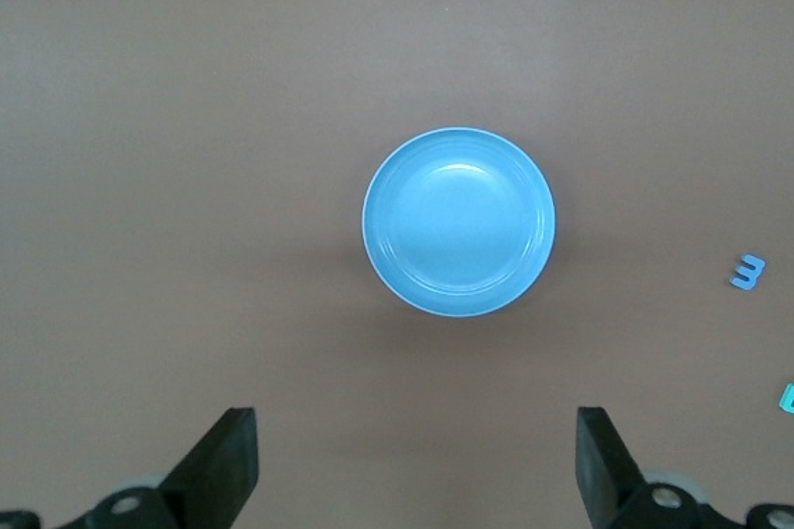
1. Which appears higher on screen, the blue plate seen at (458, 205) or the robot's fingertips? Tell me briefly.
The blue plate seen at (458, 205) is higher in the picture.
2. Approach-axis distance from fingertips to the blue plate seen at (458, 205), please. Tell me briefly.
The axial distance from the jaws to the blue plate seen at (458, 205) is 16.3 in.
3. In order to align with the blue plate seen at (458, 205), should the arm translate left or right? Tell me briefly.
Relative to the gripper, the blue plate seen at (458, 205) is on the right.
